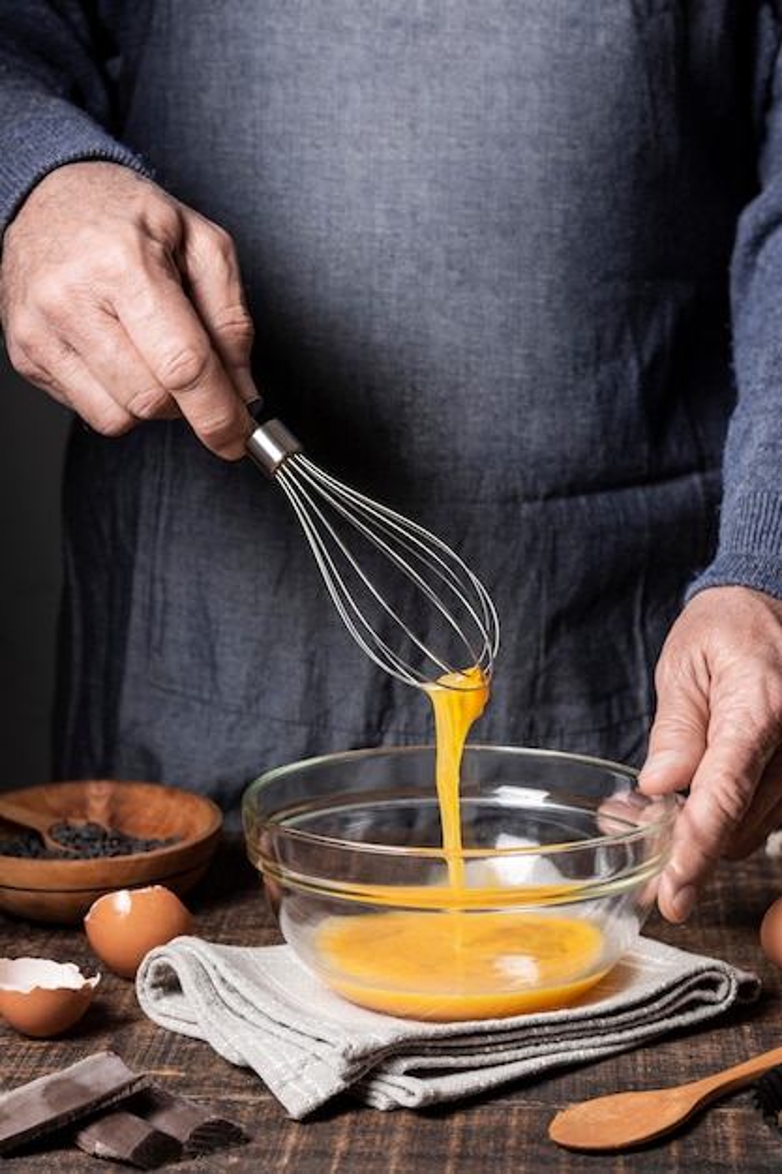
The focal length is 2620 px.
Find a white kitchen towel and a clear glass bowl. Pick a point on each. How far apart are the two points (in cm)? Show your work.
White kitchen towel: at (407, 1051), depth ≈ 106.3 cm
Clear glass bowl: at (471, 901), depth ≈ 109.5 cm
Gap across the image ≈ 6.3 cm
Depth gap = 109.5 - 106.3 = 3.2 cm
Distance = sqrt(gap across the image^2 + depth gap^2) = sqrt(6.3^2 + 3.2^2) = 7.1 cm
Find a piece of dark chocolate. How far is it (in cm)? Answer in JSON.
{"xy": [186, 1122], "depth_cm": 101.1}
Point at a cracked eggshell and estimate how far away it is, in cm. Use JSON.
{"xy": [134, 925], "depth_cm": 116.9}
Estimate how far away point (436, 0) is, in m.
1.373
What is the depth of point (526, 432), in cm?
141.5
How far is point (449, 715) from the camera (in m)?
1.193
